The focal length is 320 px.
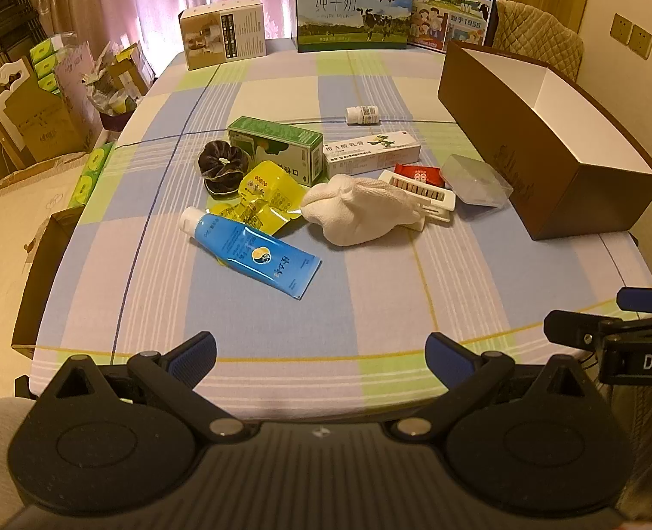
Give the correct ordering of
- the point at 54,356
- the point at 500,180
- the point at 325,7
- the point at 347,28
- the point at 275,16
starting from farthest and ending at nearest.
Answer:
the point at 275,16
the point at 347,28
the point at 325,7
the point at 500,180
the point at 54,356

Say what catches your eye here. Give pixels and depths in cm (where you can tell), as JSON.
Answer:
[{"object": "blue tube", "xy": [255, 251], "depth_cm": 28.6}, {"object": "red packet", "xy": [418, 174], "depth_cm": 33.9}, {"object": "green box", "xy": [278, 146], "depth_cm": 33.0}, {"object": "dark scrunchie", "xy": [222, 166], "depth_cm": 33.2}, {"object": "small white bottle", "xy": [363, 114], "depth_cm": 42.3}, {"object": "clear case", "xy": [476, 179]}]

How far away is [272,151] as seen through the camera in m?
0.34

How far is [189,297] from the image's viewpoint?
274mm

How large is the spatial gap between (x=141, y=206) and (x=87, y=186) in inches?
19.52

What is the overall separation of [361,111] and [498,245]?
26.6 centimetres

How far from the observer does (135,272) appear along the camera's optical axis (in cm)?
28.7

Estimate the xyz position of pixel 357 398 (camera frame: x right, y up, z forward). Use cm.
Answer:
(2.4, -10.1, 22.8)

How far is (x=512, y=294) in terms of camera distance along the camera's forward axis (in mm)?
278

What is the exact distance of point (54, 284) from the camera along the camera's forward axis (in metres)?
0.27

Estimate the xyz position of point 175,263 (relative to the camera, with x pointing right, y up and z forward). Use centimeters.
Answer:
(-14.9, 0.1, 29.4)

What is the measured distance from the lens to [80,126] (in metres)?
0.86

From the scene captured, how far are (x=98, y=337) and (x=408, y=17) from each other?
0.84m

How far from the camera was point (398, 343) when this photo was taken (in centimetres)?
25.3

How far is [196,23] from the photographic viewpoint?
0.48 metres

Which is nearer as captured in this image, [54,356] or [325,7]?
[54,356]

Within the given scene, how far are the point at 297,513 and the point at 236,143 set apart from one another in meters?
0.38

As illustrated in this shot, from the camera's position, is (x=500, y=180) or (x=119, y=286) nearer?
(x=119, y=286)
